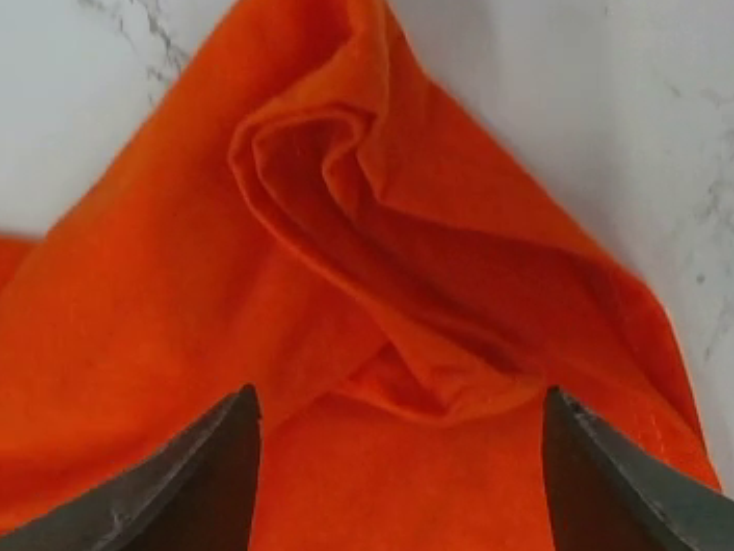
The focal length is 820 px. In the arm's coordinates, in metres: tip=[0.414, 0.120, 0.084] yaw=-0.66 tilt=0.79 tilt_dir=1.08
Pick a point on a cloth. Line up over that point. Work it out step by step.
Cloth: at (373, 298)
Spot straight below the gripper: (438, 363)
Offset right in the image ≈ -0.016 m
Offset up in the image ≈ 0.016 m
Image right, in the arm's axes = (cos(yaw), sin(yaw)) = (cos(-0.66), sin(-0.66)) = (0.790, -0.613)
Image up, in the arm's axes = (-sin(yaw), cos(yaw)) = (0.613, 0.790)
Move = offset right × image right + offset up × image up = -0.016 × (0.790, -0.613) + 0.016 × (0.613, 0.790) = (-0.003, 0.022) m
Goal = tip + move = (0.414, 0.120) + (-0.003, 0.022) = (0.411, 0.142) m
Length of the move = √((-0.003)² + 0.022²) = 0.022 m
Lined up already (within 0.02 m)? 0.022 ≥ 0.02, so no
